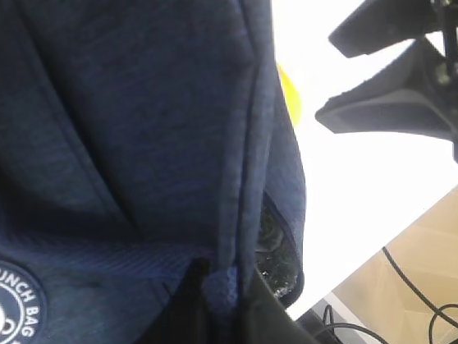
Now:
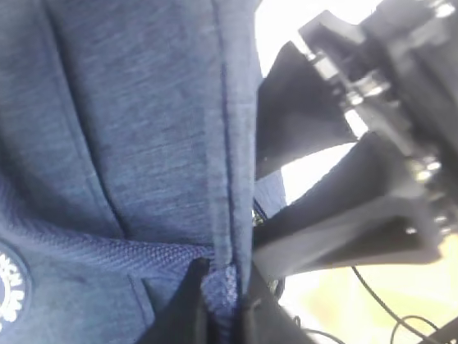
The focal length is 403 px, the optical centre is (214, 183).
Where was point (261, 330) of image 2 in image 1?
on the gripper
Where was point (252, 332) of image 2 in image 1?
on the gripper
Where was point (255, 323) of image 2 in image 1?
on the gripper
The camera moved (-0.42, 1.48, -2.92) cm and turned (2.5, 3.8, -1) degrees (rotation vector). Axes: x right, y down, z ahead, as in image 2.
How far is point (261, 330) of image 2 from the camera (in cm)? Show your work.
Match in image 1: it moves with the camera, so can't triangulate
Depth: about 7.9 cm
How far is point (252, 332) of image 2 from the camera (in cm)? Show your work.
Match in image 1: it moves with the camera, so can't triangulate
Depth: about 7.9 cm
